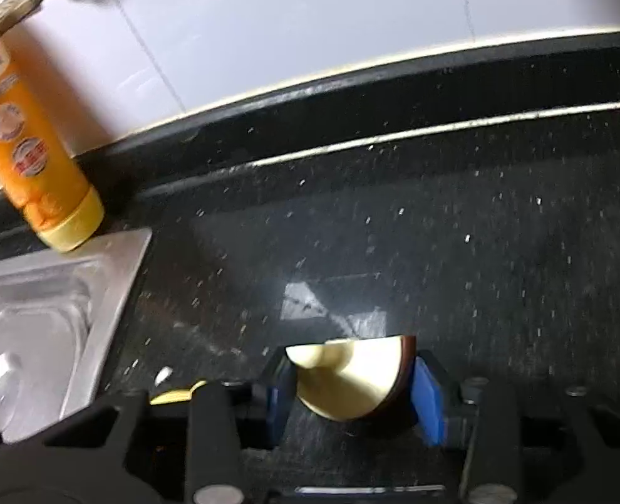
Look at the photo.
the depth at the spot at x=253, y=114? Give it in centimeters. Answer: about 26.5 cm
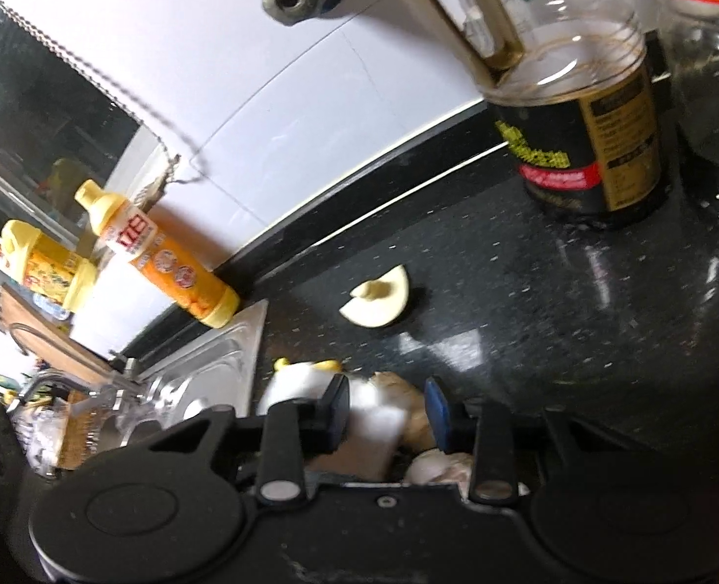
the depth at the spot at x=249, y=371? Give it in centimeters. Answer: about 33.9 cm
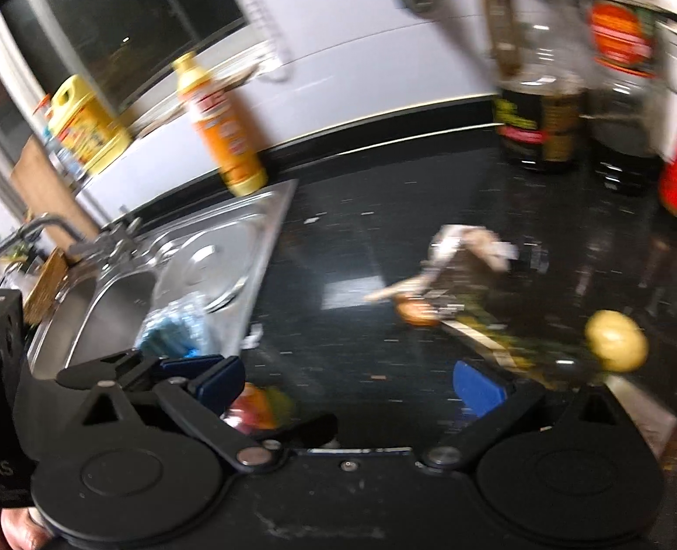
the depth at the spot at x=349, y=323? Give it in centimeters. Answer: about 27.1 cm
